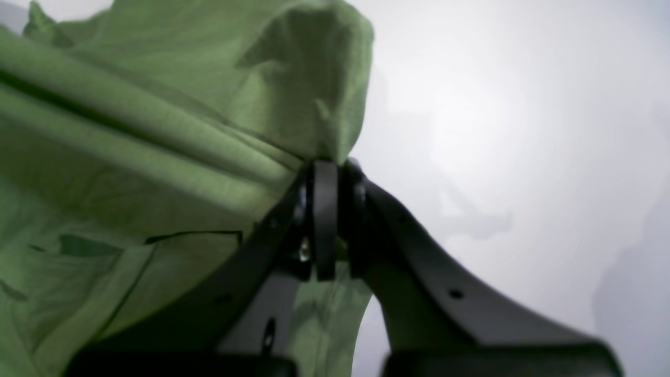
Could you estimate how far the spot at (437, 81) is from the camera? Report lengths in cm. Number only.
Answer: 21.9
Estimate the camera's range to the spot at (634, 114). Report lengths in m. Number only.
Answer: 0.237
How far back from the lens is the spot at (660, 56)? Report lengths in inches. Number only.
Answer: 9.5
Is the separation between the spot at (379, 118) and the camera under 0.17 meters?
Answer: No
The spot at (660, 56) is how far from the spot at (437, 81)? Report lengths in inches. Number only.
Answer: 8.1
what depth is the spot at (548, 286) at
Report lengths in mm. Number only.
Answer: 227
